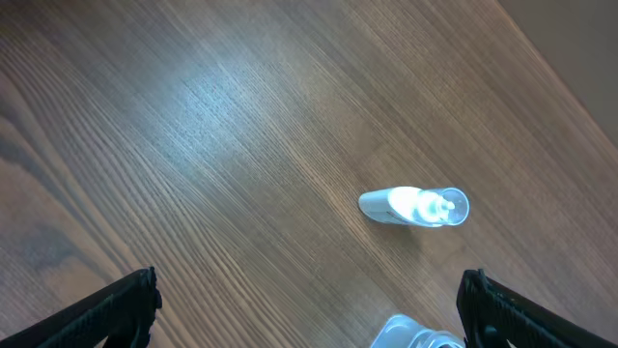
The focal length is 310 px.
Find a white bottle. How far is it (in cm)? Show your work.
Pixel: (404, 204)
Edge pixels: (413, 224), (414, 187)
Size in the image = √((414 - 413)² + (224 - 187)²) = 37 px
Actual size ≈ 3.3 cm
Distance = focal length · actual size / size in the image = 310 · 3.3 / 37 = 27.6 cm
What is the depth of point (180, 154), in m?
0.35
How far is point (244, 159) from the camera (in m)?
0.36
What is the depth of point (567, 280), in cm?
41.7
